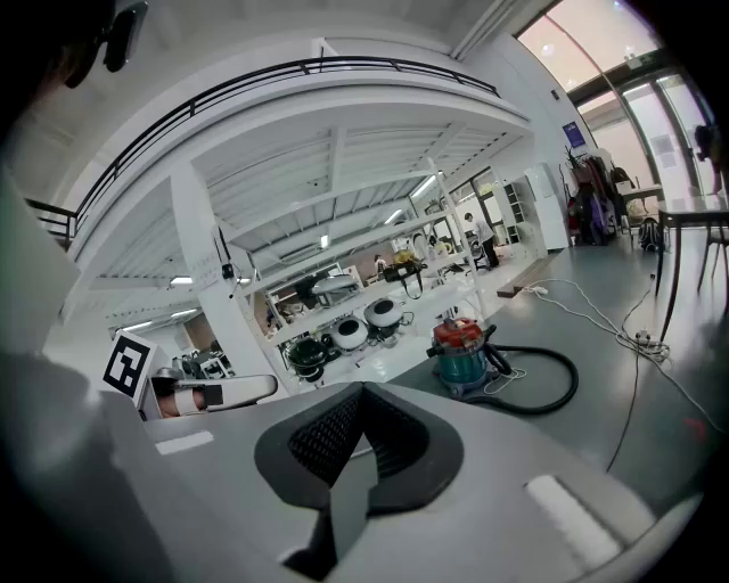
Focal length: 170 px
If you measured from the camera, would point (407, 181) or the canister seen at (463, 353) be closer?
the canister seen at (463, 353)
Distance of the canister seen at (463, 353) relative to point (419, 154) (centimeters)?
362.8 centimeters
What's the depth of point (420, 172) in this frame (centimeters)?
137.1 centimeters
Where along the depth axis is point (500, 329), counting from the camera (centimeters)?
131.6 centimeters
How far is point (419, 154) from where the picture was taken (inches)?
107.1 inches
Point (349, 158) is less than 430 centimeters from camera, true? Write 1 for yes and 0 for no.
1
